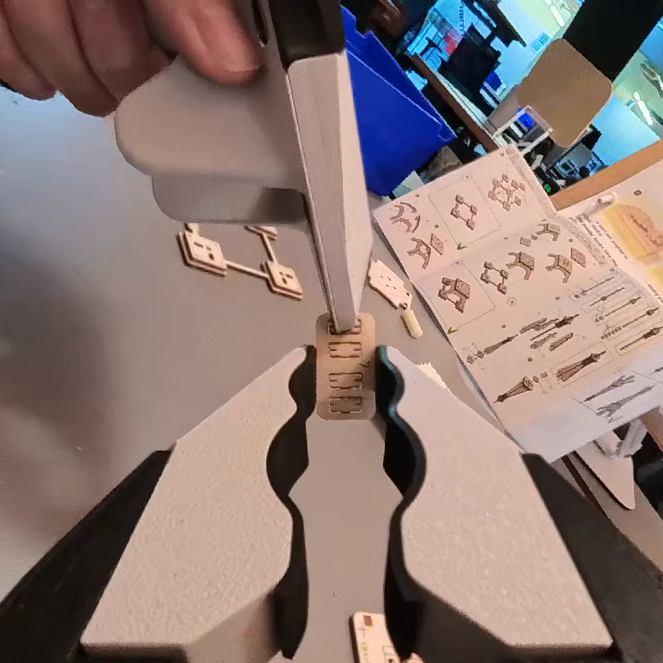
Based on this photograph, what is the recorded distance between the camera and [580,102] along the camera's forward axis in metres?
1.892

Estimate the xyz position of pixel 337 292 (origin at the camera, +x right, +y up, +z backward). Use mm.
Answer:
(2, 9, -139)

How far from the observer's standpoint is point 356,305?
14.1 centimetres

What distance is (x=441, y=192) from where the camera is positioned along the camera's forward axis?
1.793 feet

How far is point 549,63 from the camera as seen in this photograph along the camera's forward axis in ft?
6.503

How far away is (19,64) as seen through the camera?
0.167 metres

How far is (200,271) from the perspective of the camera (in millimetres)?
300

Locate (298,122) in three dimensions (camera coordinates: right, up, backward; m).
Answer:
(-0.007, 0.048, -0.131)

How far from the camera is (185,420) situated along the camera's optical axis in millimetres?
218

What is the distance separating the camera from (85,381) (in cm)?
20.0

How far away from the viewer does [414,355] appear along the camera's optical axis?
41.2cm

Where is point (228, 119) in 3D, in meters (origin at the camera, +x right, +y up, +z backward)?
(-0.026, 0.052, -0.139)
